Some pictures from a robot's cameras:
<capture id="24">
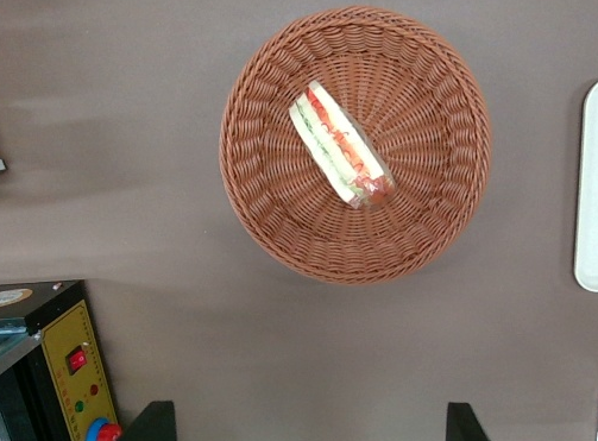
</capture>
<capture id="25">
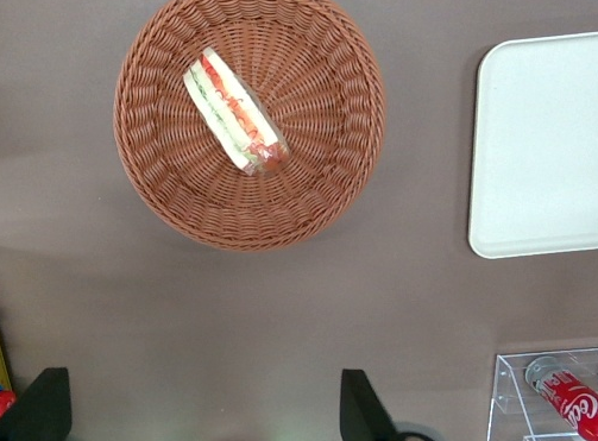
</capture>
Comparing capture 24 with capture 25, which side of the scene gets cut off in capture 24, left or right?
right
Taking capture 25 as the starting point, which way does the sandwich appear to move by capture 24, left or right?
right
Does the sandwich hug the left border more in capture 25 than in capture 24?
yes
